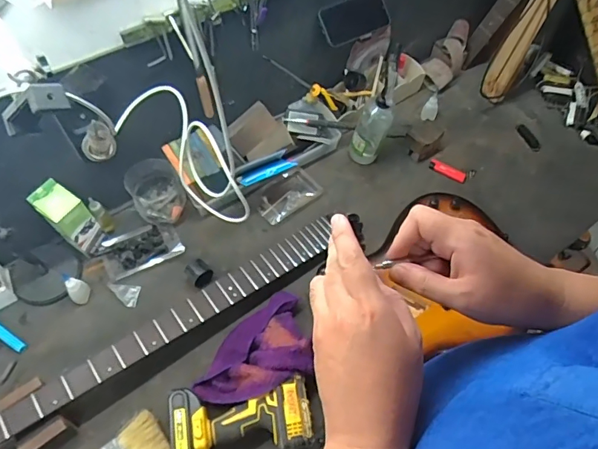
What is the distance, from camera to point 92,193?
85.6cm

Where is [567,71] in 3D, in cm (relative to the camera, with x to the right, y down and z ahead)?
(69.1, -39.3, 115.0)

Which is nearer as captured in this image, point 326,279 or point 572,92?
point 326,279

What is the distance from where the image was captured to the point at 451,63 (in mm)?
1142

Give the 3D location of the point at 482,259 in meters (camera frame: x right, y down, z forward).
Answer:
(0.151, 0.029, 0.370)

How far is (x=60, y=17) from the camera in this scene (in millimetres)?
614

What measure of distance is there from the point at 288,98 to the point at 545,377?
0.792 m

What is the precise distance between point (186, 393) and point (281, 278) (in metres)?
0.247

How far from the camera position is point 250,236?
2.989 ft

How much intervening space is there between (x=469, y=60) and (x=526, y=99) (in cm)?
17.3

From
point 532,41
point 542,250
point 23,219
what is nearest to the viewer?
point 23,219

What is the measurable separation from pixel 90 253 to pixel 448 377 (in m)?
0.708

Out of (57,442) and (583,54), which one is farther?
(583,54)

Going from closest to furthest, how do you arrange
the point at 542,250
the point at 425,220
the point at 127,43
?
1. the point at 425,220
2. the point at 127,43
3. the point at 542,250

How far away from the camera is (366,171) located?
995 millimetres

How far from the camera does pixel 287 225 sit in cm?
91.7

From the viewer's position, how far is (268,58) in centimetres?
85.3

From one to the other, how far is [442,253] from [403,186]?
0.606 m

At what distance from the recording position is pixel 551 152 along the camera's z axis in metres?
1.046

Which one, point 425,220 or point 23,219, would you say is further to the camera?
point 23,219

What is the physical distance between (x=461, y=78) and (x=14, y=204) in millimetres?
1008

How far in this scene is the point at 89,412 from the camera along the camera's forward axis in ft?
2.483

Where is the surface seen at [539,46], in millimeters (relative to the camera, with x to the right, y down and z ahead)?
(591, -438, 1103)
